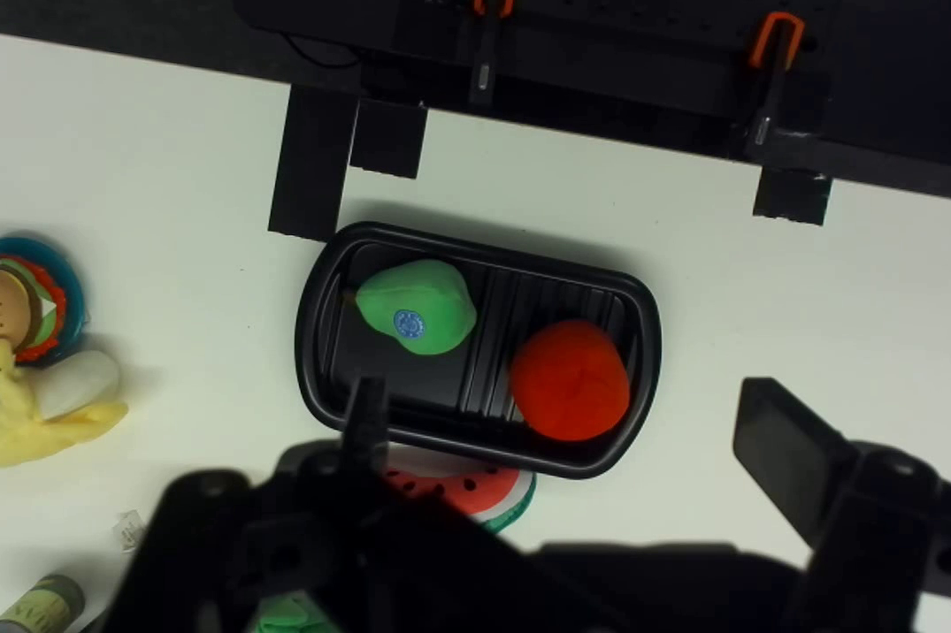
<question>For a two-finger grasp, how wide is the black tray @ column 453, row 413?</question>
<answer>About 0.150 m</answer>
